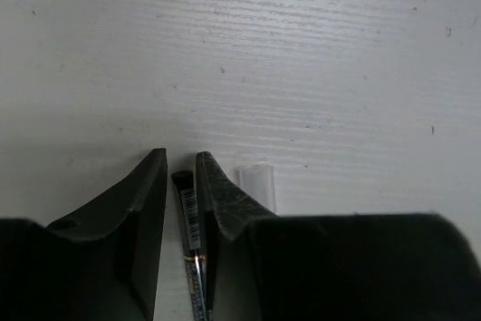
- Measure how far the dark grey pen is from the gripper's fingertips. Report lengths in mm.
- 17 millimeters
